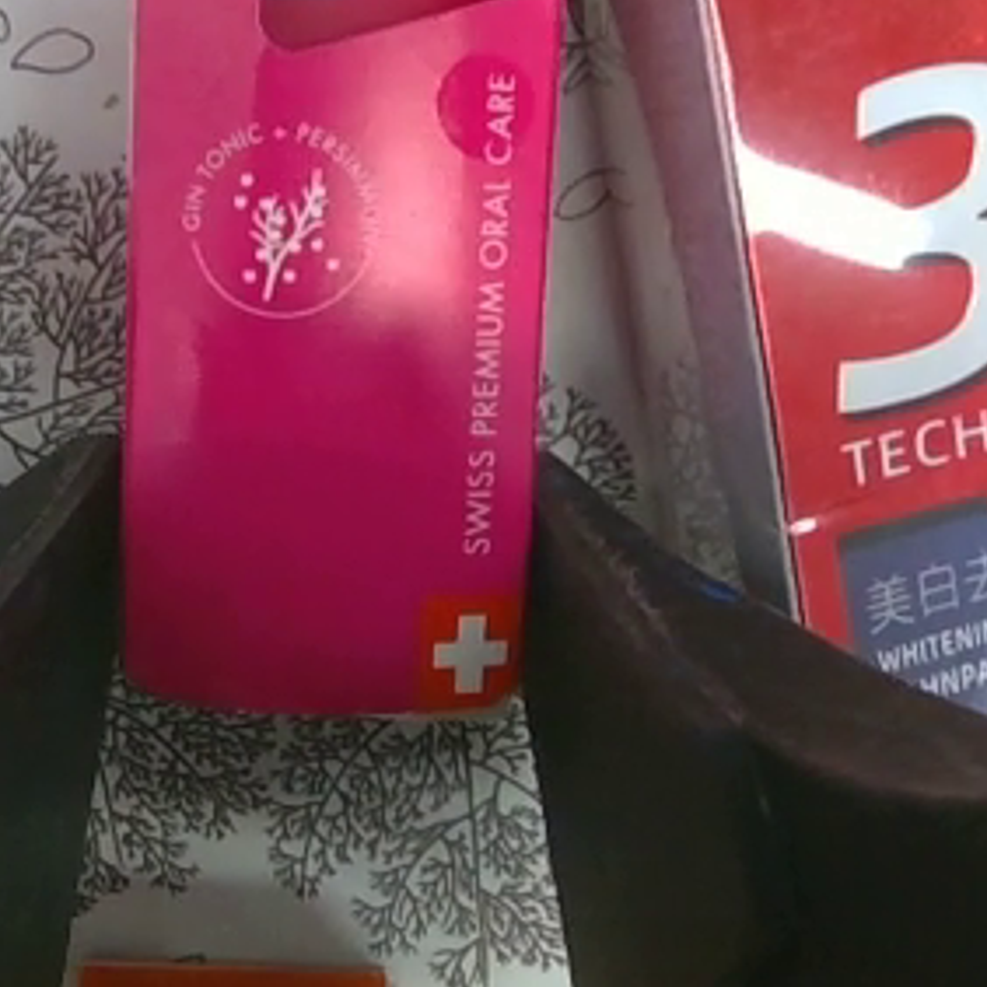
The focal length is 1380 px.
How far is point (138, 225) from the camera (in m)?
0.123
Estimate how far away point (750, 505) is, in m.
0.122
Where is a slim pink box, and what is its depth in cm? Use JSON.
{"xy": [344, 36], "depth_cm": 12.5}
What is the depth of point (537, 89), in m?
0.123
